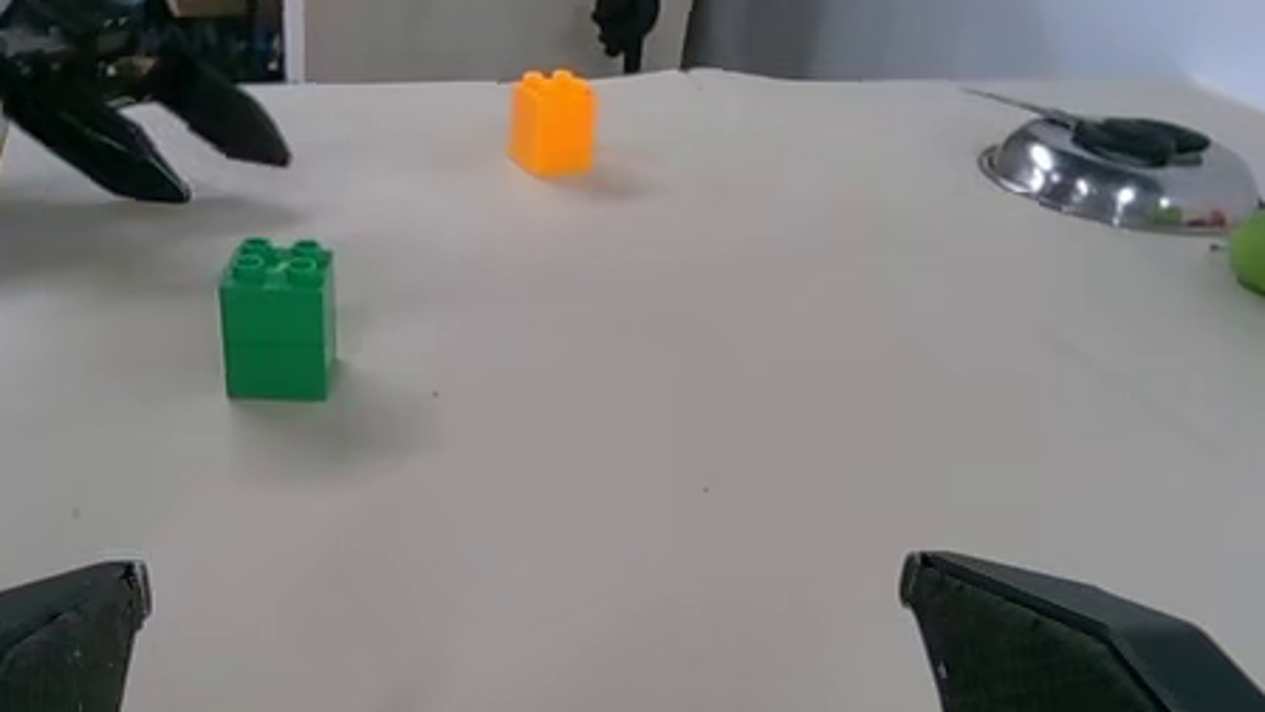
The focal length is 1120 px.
The width across the green cube works out to 34 millimetres.
From one end to the other, the green cube is roughly 48 millimetres.
The range from the camera to the green cube is 333 millimetres.
